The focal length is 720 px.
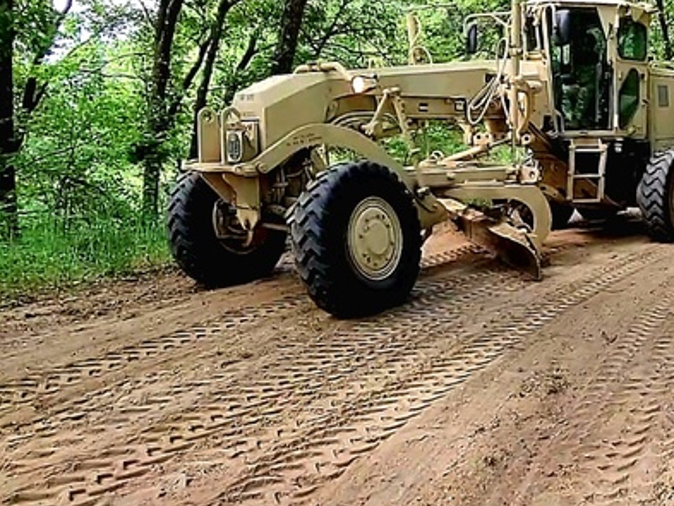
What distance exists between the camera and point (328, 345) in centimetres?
441

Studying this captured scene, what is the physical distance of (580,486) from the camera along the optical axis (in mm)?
2604

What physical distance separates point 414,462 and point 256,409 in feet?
3.02

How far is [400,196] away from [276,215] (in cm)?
109

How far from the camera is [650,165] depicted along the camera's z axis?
7.21 metres

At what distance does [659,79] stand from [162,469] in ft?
22.9

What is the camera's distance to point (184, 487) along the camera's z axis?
9.68 feet

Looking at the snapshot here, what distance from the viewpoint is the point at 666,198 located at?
694cm

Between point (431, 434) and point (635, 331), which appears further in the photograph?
point (635, 331)

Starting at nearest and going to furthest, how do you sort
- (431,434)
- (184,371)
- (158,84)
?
(431,434), (184,371), (158,84)

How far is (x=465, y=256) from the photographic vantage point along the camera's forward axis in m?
6.61

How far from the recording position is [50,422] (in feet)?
11.9

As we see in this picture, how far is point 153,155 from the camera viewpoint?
33.0ft

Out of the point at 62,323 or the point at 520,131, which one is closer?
the point at 62,323

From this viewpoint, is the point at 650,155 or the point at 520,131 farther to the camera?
the point at 650,155

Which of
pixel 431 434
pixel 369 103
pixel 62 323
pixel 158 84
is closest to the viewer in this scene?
pixel 431 434

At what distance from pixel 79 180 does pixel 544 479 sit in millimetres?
7461

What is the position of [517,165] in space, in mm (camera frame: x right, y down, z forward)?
(1649, -798, 6424)

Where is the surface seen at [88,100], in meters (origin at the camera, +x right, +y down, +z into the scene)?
(-2.90, -1.93, 9.96)

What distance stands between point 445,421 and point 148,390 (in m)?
1.49

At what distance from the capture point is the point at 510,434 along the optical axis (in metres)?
3.08

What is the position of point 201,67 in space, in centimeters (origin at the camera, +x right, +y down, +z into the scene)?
(-207, -307, 1264)

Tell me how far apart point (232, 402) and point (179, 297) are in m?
2.19
